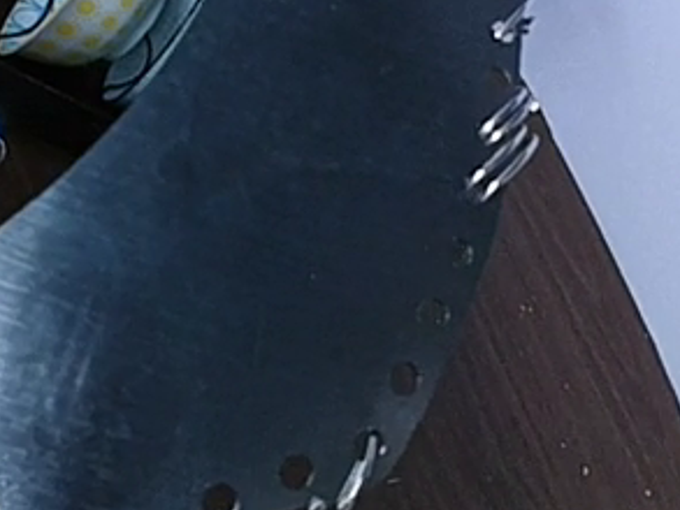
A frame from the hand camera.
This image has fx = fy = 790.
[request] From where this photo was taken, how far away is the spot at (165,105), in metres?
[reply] That's 0.092 m.
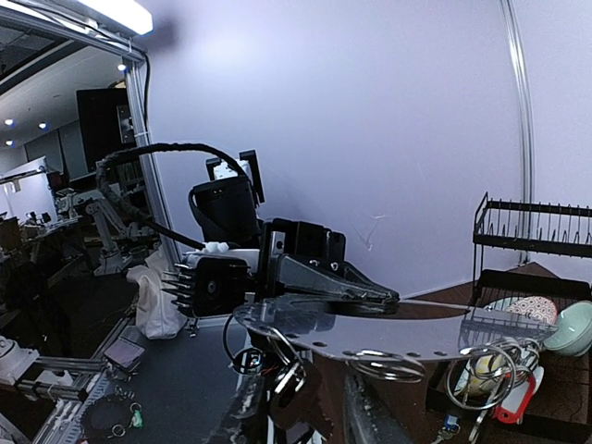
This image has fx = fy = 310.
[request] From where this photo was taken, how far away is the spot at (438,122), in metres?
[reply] That's 0.718 m.
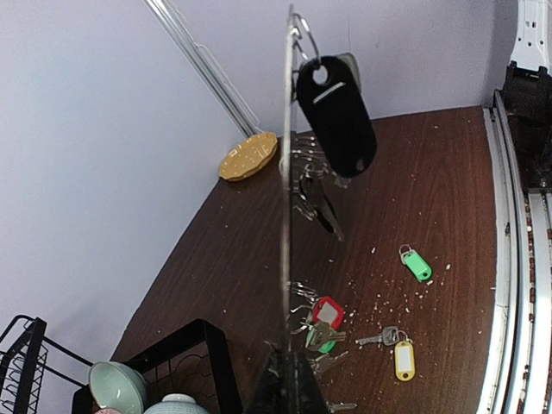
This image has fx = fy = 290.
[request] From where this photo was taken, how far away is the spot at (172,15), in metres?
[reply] That's 0.658 m.
